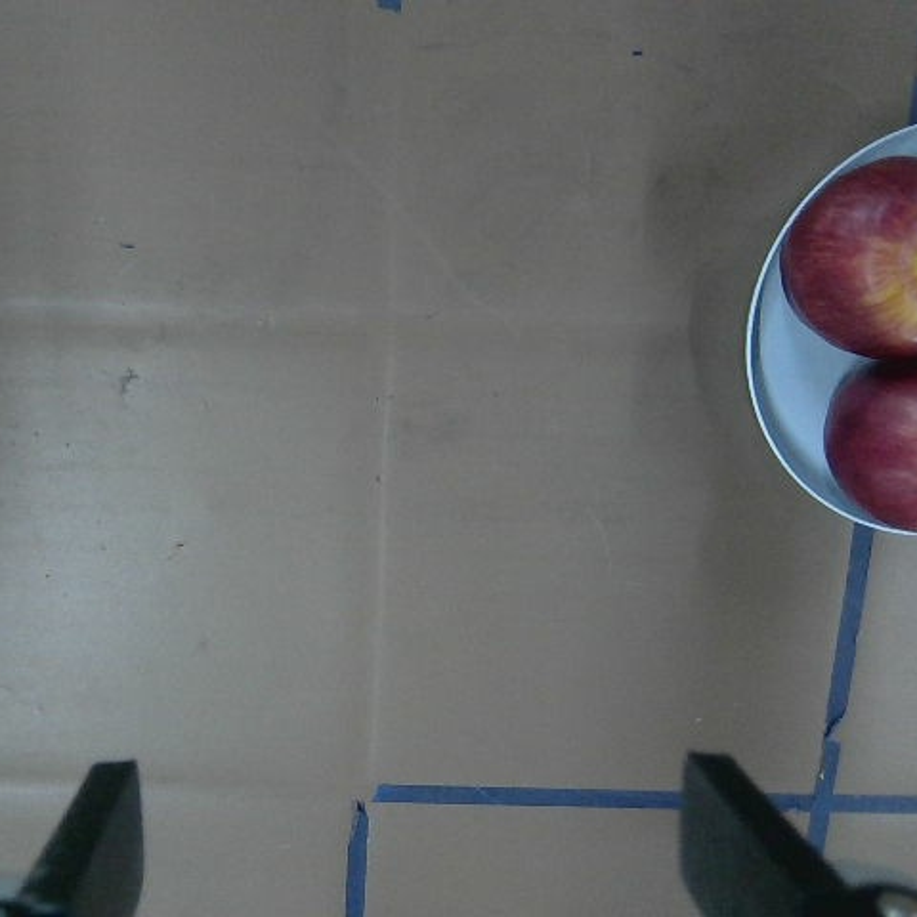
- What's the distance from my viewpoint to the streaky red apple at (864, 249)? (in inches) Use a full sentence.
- The camera depth at the streaky red apple at (864, 249) is 12.9 inches.
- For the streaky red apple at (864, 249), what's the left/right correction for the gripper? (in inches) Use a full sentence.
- The left-right offset of the streaky red apple at (864, 249) with respect to the end effector is 7.1 inches to the right.
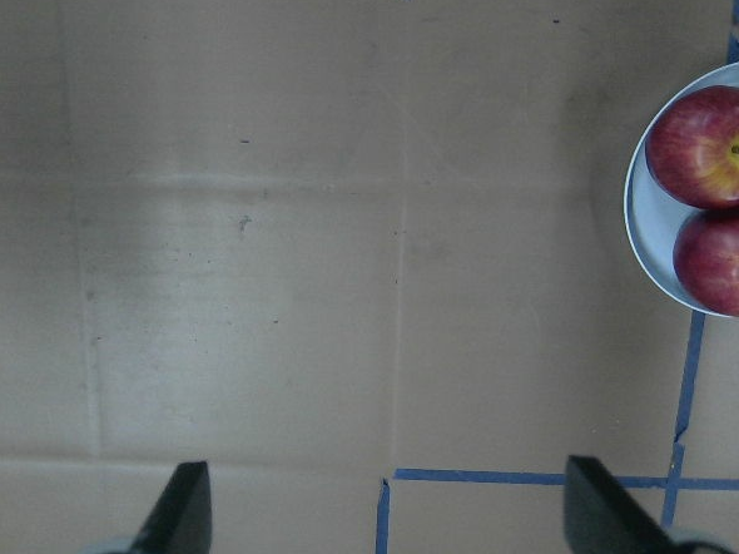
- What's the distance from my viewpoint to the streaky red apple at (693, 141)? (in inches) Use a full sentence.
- The camera depth at the streaky red apple at (693, 141) is 13.9 inches.
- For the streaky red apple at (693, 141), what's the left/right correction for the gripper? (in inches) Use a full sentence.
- The left-right offset of the streaky red apple at (693, 141) with respect to the end effector is 7.9 inches to the right.
